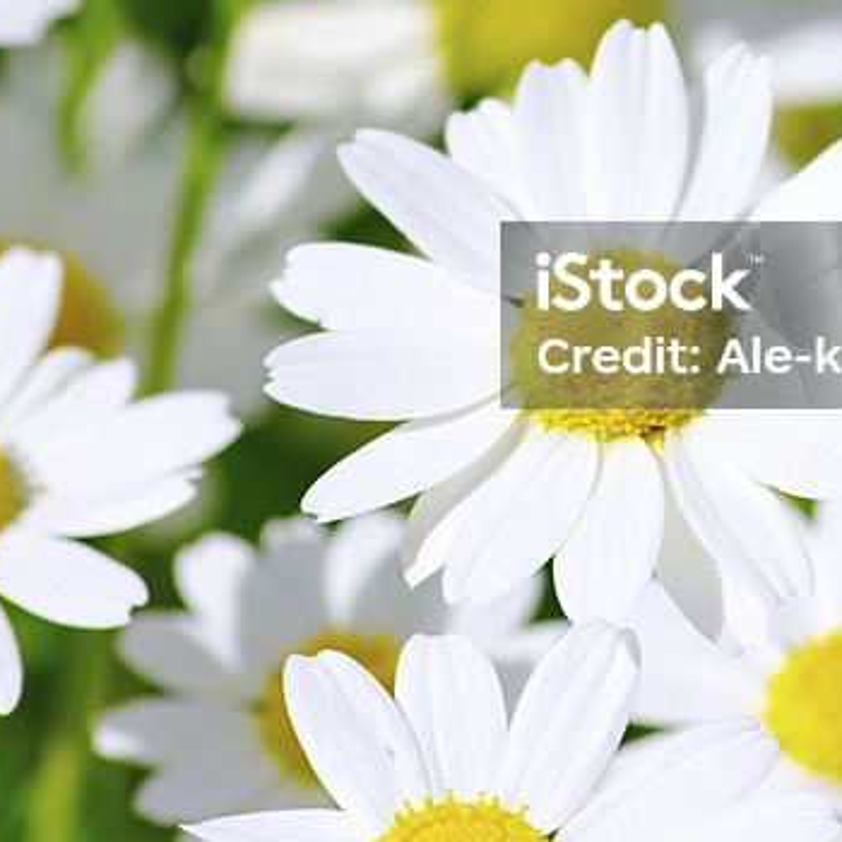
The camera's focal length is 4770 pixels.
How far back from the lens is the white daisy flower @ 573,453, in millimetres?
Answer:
Estimated at 268 mm.
